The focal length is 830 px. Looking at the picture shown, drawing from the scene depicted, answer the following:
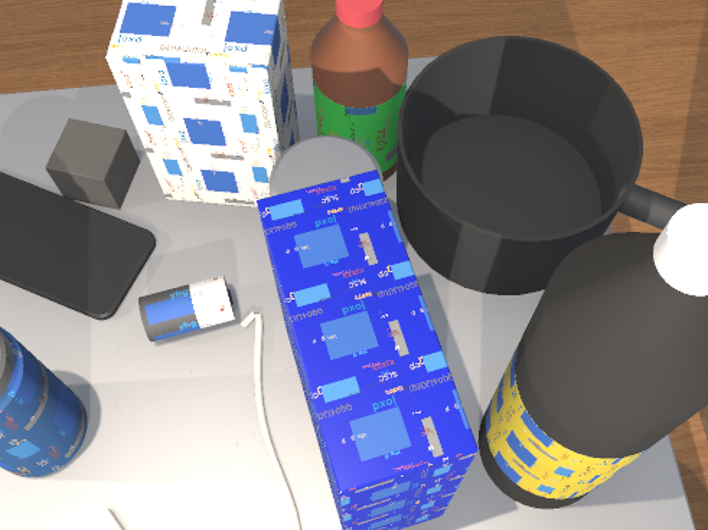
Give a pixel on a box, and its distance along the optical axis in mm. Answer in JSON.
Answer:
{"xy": [366, 356], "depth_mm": 396}

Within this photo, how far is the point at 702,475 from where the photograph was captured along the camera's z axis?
116.5cm

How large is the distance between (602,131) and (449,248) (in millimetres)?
158

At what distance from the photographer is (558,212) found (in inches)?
25.41

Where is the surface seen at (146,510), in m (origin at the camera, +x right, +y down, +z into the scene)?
(-0.136, 0.162, 0.558)

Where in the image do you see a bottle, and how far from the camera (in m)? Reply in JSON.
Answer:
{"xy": [616, 356], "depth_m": 0.332}

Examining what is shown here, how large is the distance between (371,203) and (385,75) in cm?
14.9

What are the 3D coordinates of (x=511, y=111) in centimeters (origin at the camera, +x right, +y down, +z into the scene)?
(13.0, -12.7, 67.9)

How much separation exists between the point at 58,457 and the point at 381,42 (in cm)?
34.0

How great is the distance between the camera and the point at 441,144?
0.67 meters

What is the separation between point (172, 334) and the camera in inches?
23.36

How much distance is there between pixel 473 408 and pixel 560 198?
0.608 ft

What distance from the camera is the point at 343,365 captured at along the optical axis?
0.40 metres

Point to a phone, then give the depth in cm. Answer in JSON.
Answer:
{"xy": [42, 242], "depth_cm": 63.4}

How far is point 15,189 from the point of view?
2.146ft

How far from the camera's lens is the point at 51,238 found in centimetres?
63.6

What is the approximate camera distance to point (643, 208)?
0.54 meters
